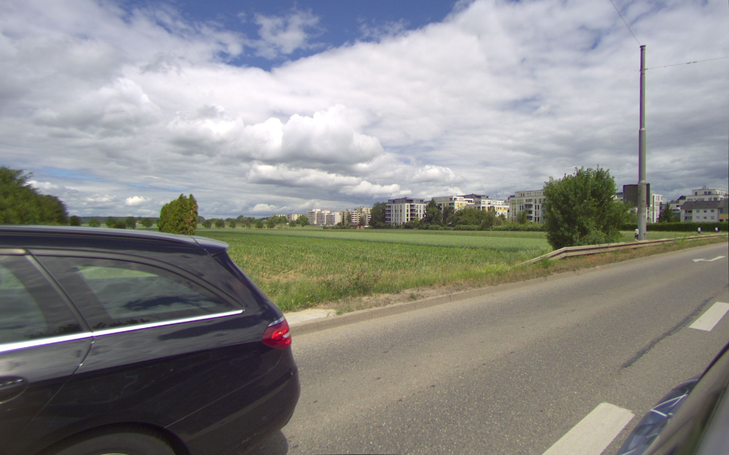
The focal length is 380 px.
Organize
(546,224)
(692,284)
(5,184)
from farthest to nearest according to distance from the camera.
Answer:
(5,184) > (546,224) > (692,284)

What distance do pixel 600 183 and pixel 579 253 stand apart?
3063mm

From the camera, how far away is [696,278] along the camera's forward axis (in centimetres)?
1045

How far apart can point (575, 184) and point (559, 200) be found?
0.81 m

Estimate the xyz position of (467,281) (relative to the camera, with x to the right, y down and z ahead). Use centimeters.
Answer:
(233, 121, 810)

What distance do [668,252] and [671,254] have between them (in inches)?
6.0

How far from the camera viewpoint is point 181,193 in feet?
69.2

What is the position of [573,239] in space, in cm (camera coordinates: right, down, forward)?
(828, 62, 1461)

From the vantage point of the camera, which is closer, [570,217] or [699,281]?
[699,281]

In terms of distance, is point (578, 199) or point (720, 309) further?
point (578, 199)

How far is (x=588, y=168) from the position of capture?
1455 centimetres

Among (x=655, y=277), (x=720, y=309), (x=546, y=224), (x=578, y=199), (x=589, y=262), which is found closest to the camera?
(x=720, y=309)

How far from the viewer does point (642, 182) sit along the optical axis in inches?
807

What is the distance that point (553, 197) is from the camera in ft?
50.4

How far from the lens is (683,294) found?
26.2 ft

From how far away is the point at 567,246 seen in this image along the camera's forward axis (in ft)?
50.0

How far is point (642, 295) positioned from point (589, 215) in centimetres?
759

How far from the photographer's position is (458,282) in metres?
7.78

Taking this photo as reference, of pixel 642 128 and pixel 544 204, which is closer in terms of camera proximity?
pixel 544 204

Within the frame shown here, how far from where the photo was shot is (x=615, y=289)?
844cm

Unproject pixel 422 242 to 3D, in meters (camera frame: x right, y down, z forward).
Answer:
(7.60, 2.20, 45.79)

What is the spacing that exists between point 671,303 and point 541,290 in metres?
2.20

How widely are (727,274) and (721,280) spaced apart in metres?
1.76
